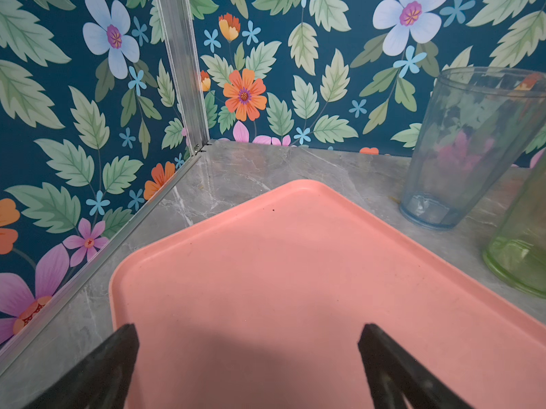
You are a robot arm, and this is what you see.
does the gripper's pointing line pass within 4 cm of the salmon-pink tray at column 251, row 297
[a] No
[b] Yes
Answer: a
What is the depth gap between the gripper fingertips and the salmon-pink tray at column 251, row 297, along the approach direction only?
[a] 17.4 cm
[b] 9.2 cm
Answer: b
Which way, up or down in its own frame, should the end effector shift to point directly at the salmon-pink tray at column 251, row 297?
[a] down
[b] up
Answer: a
